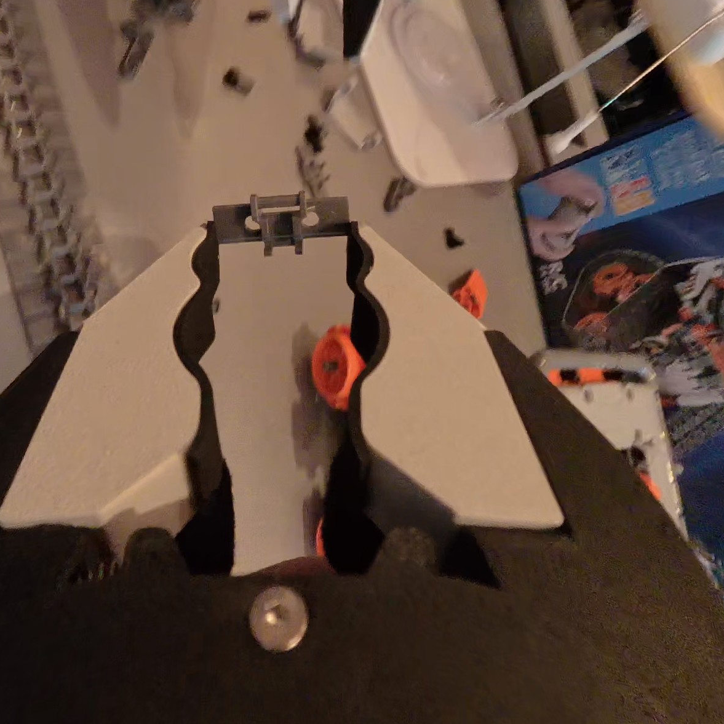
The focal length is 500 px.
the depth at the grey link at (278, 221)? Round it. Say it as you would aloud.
five inches

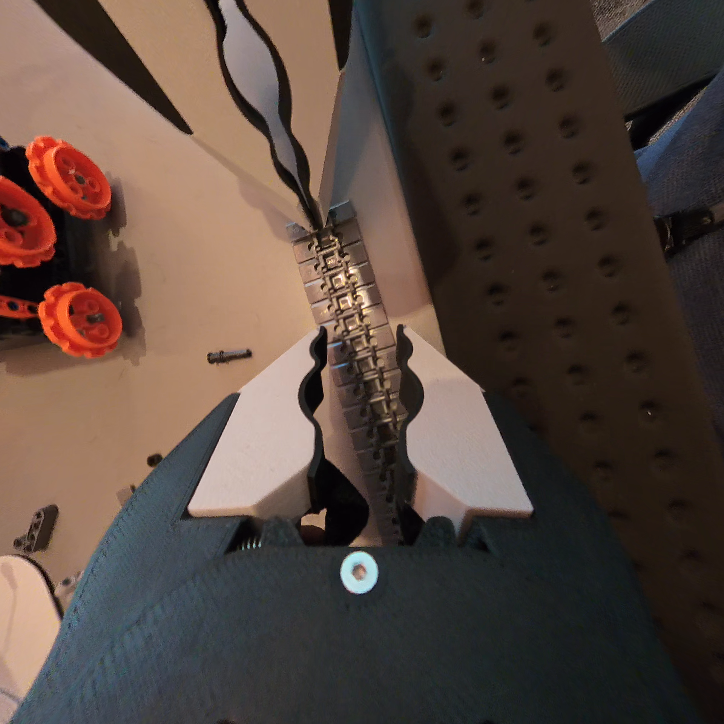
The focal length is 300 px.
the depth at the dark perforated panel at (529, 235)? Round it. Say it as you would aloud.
five inches

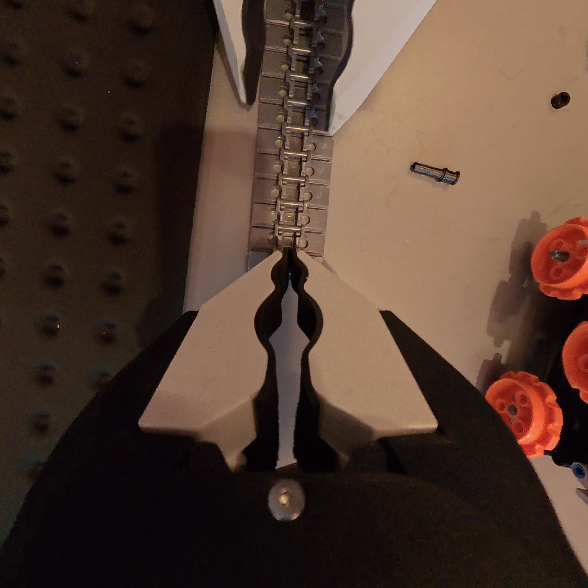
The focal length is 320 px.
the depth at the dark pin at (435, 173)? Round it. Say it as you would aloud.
six inches

